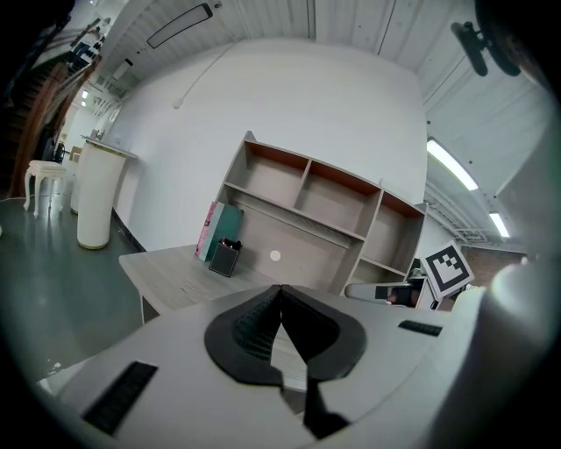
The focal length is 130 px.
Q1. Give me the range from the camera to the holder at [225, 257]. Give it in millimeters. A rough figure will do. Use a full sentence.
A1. The holder at [225, 257] has a depth from the camera of 458 mm.

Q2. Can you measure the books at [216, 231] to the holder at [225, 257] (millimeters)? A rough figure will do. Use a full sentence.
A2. The distance from the books at [216, 231] to the holder at [225, 257] is 112 mm.

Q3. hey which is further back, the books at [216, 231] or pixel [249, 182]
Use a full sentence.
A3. Between the books at [216, 231] and pixel [249, 182], the more distant from the lens is pixel [249, 182].

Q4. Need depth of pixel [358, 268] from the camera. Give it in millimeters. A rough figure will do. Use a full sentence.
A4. Pixel [358, 268] is at a depth of 559 mm.

